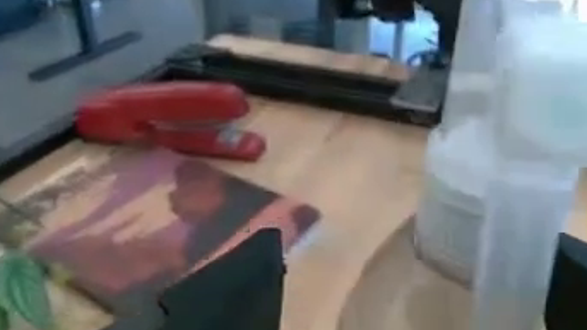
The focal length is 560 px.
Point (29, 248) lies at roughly 43 centimetres from the camera.
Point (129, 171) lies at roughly 51 centimetres from the camera.
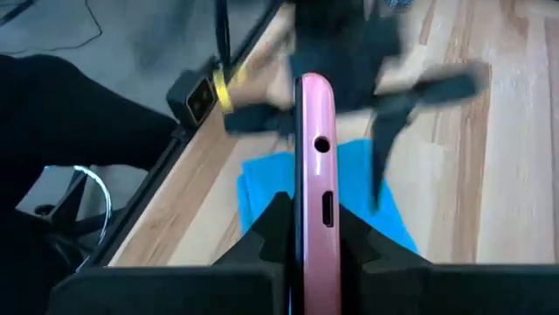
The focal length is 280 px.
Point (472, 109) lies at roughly 36 centimetres from the camera.
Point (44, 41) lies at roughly 174 centimetres from the camera.
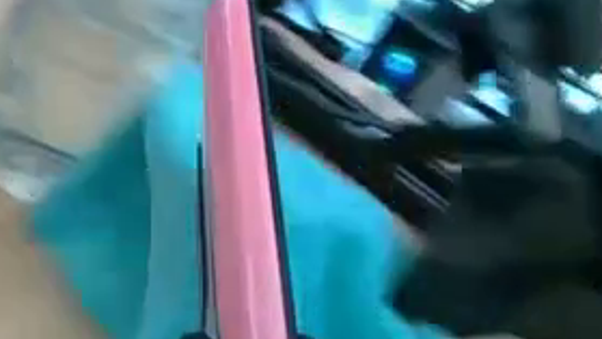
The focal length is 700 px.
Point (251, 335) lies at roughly 9 centimetres from the camera.
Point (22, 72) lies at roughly 28 centimetres from the camera.
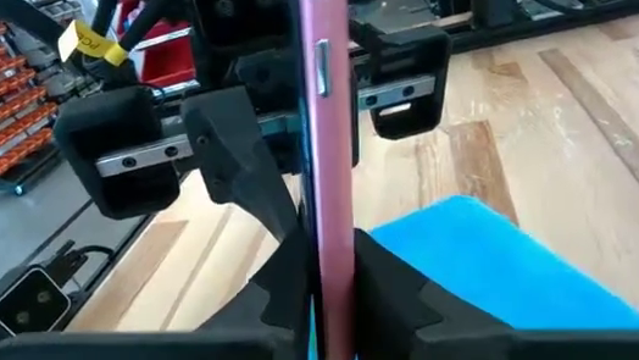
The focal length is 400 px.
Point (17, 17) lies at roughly 58 centimetres from the camera.
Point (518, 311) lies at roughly 19 centimetres from the camera.
